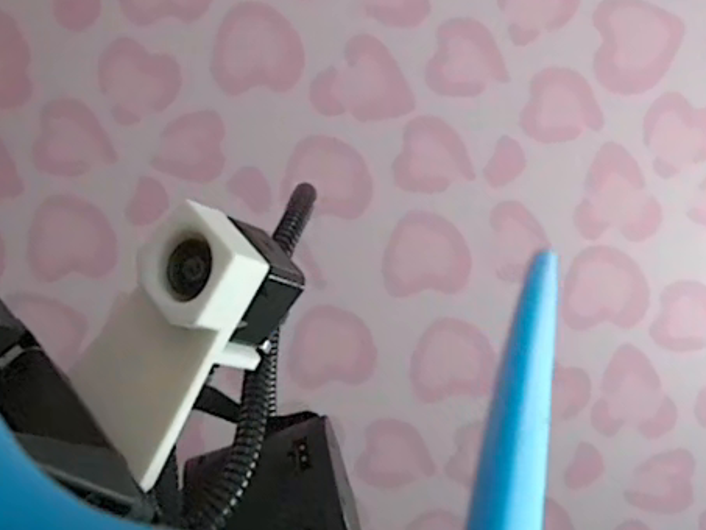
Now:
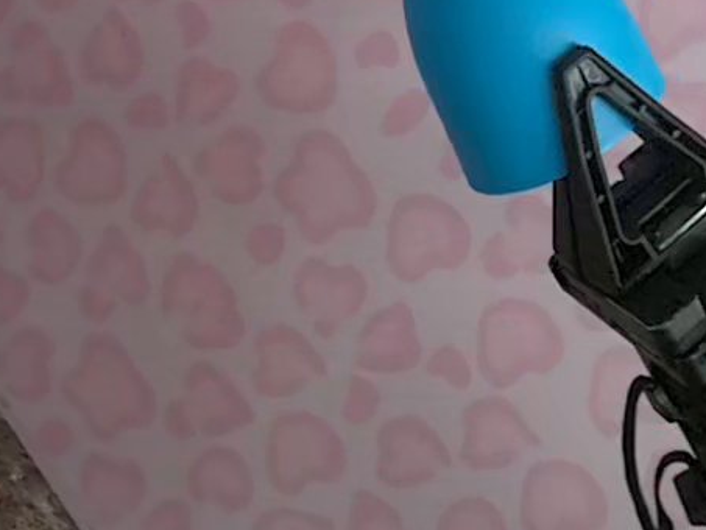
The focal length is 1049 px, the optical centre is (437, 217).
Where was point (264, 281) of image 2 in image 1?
[64, 46]
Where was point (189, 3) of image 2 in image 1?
out of view
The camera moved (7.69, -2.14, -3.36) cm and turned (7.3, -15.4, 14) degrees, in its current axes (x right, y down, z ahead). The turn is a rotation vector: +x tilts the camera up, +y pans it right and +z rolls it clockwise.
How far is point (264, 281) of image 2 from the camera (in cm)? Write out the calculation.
In image 1: (64, 46)
Lens distortion: small, but non-square pixels can throw off triangulation
Estimated depth ~ 89.9 cm
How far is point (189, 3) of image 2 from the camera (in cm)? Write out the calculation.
In image 1: out of view, so can't triangulate
Estimated depth ~ 89.3 cm
